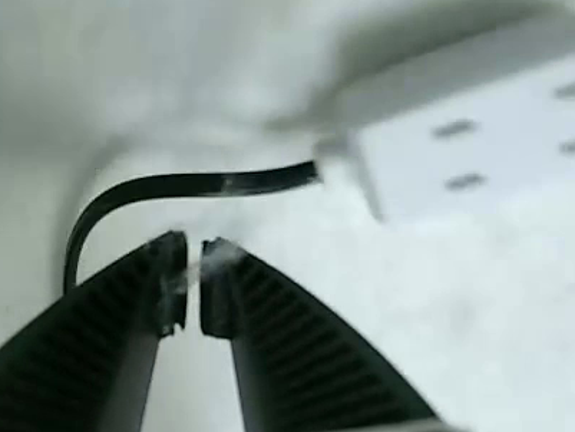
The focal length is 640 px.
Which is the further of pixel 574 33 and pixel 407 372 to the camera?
pixel 407 372

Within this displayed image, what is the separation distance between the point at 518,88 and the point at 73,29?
8.6 cm

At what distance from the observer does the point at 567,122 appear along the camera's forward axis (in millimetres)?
126

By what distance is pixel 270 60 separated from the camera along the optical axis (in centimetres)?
13.1

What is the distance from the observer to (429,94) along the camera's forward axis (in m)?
0.12

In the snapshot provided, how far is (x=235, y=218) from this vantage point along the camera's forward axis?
153 millimetres

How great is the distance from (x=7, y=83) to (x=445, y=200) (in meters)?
0.09

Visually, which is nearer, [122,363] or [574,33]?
[122,363]

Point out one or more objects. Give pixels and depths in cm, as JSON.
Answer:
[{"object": "white rectangular plastic outlet block", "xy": [486, 132], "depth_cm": 12.6}]

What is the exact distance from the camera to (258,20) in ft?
0.41

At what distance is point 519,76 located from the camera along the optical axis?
0.12m

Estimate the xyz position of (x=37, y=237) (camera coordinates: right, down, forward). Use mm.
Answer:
(-60, 5, 153)

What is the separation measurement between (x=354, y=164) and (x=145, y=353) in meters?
0.06

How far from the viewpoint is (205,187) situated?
146 mm

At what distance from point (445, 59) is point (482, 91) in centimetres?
1.2

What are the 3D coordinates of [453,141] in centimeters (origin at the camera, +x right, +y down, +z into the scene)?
(3.2, -1.5, 12.8)

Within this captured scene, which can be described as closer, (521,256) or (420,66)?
(420,66)

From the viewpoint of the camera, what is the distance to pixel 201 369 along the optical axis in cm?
18.0
